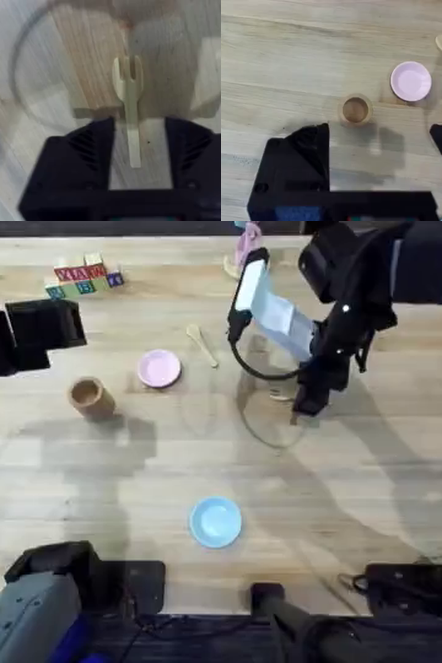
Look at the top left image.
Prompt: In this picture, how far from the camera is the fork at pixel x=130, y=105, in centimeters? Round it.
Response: It's about 20 centimeters away.

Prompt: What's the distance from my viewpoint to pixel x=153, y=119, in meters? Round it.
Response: Approximately 0.20 meters.

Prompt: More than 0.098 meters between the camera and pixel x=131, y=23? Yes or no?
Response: Yes

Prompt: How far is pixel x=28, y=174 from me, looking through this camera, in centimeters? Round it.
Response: That's 25 centimeters.

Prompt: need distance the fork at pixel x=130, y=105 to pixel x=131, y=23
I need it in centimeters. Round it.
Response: It's about 7 centimeters.

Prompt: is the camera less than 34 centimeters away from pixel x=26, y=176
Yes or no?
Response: Yes

